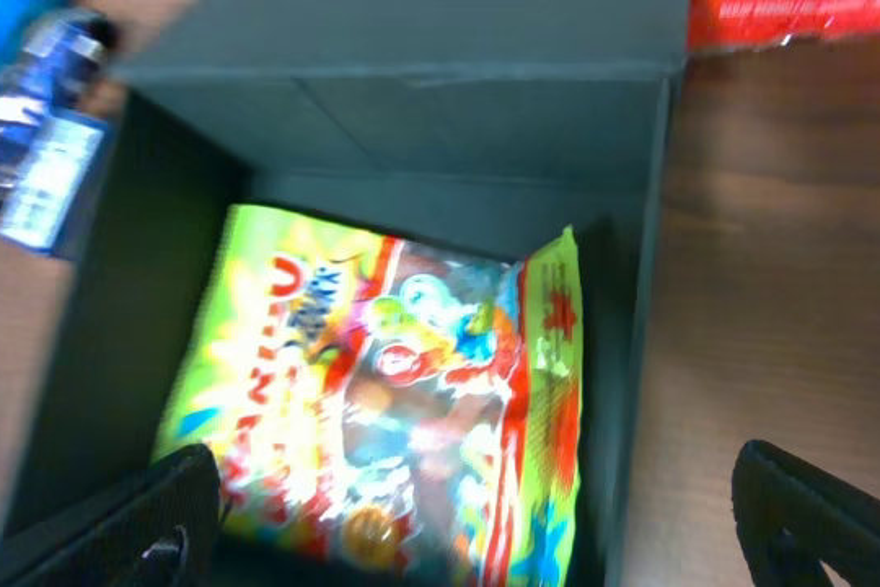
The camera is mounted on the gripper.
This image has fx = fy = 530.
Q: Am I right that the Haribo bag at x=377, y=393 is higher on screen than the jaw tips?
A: Yes
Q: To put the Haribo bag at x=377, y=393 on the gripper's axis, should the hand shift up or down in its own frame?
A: Down
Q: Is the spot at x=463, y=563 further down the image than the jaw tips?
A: Yes
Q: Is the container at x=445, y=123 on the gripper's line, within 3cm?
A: No
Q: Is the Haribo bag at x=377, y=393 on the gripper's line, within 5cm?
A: No
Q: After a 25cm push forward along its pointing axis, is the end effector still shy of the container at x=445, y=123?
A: No
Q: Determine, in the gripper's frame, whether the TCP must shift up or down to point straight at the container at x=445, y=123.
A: Up
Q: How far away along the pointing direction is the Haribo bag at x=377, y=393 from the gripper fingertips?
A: Around 9.8cm
